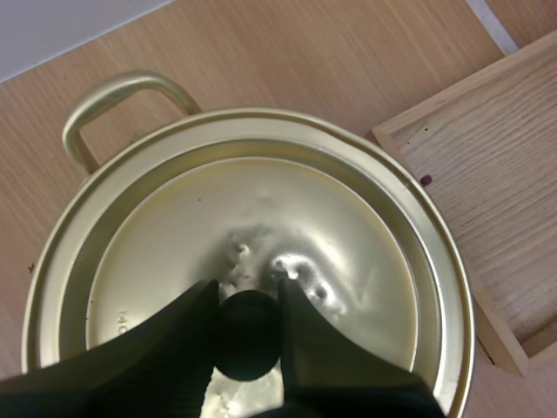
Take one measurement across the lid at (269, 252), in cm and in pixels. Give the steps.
Actual size ≈ 16.4 cm
Opposite edges: (55, 228), (464, 274)
Size in pixels = √((464 - 55)² + (274 - 228)²) = 412 px
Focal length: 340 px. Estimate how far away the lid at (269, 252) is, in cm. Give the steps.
Depth = focal length · actual size / size in pixels = 340 · 16.4 / 412 = 13.5 cm
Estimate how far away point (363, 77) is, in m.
0.23
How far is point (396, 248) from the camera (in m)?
0.14
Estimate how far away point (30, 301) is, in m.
0.13
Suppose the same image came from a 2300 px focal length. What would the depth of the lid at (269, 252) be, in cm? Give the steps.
Depth = focal length · actual size / size in pixels = 2300 · 16.4 / 412 = 91.6 cm
